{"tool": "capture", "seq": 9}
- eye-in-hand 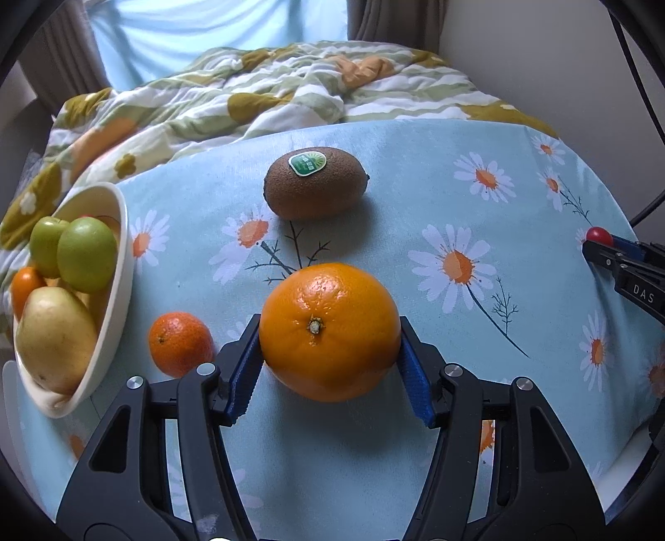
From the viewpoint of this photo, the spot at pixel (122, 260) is 11 centimeters away.
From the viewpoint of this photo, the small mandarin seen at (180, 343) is 10 centimeters away.
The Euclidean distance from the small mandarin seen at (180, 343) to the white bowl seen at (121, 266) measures 6 centimeters.
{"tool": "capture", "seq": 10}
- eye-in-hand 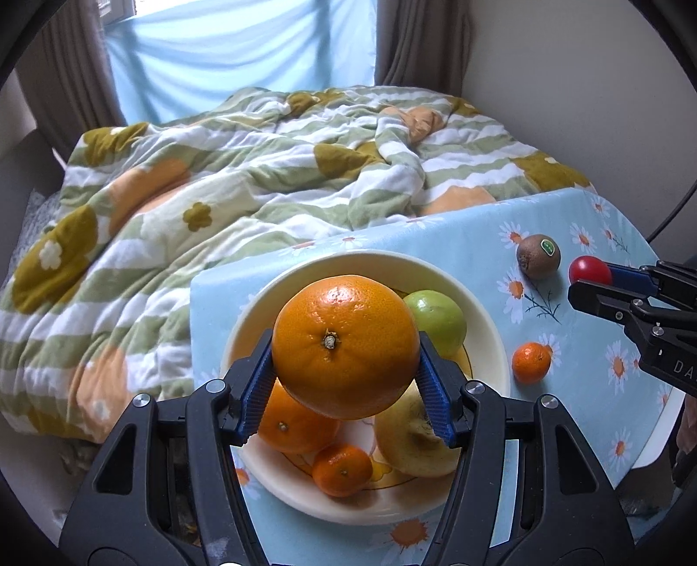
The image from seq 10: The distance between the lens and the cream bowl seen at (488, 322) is 18 centimeters.
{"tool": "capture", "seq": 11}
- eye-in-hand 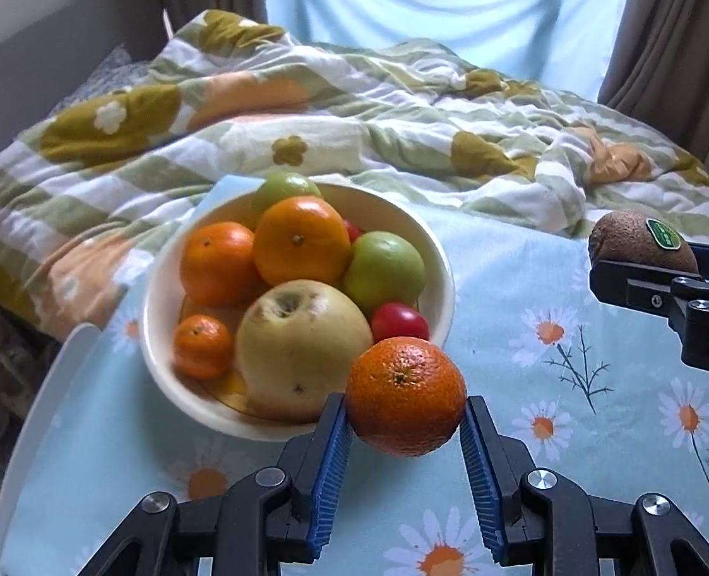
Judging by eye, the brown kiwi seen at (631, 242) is 14 centimeters from the camera.
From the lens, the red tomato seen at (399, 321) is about 20 centimeters away.
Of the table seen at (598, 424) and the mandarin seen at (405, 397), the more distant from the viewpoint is the table.
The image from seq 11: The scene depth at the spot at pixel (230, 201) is 29 centimeters.
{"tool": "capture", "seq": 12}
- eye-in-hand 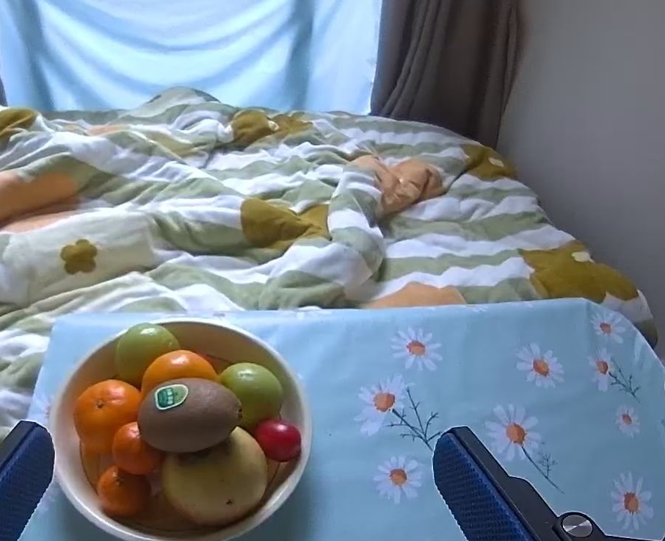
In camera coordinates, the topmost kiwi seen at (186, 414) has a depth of 24 centimeters.
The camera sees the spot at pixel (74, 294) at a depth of 66 centimeters.
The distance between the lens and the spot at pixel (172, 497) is 25 centimeters.
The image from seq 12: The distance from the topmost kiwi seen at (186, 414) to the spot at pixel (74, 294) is 54 centimeters.
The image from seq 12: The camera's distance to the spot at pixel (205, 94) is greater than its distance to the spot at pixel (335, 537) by 101 centimeters.
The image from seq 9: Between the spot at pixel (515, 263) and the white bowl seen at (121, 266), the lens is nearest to the white bowl seen at (121, 266).
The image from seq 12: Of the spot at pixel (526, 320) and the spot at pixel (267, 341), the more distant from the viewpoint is the spot at pixel (526, 320).
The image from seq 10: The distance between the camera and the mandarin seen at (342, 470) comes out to 12 centimeters.
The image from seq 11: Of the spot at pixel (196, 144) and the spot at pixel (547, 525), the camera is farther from the spot at pixel (196, 144).
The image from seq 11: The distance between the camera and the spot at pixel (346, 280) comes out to 22 centimeters.
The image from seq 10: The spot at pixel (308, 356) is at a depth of 8 centimeters.
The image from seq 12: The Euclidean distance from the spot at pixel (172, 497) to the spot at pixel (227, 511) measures 4 centimeters.
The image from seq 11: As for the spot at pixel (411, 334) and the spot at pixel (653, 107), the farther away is the spot at pixel (653, 107).
